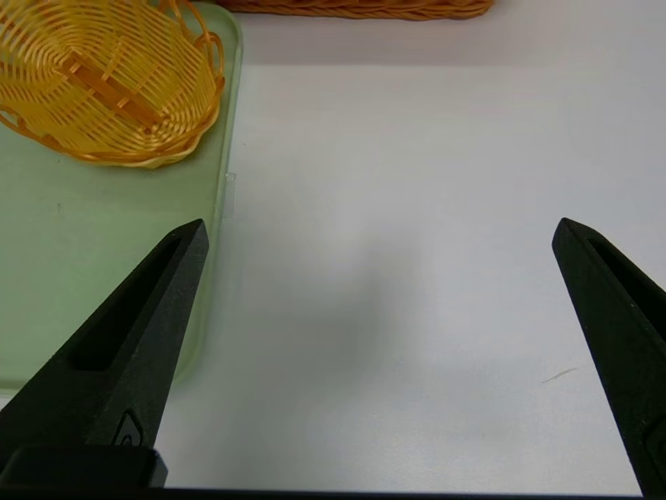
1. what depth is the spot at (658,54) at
12.2 inches
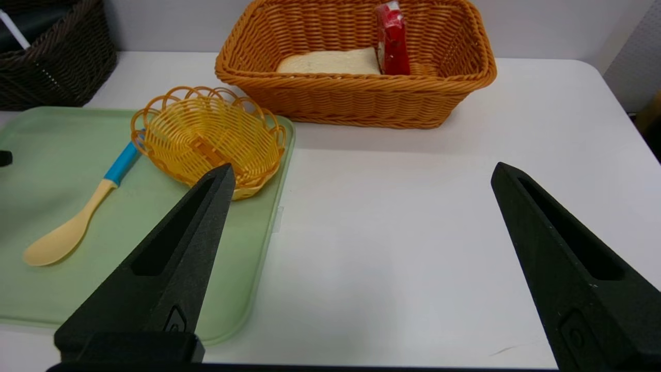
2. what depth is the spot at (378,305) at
10.8 inches
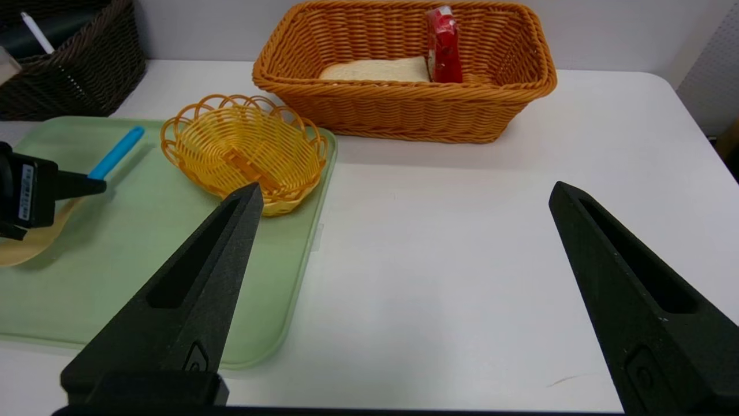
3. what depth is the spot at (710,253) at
12.4 inches
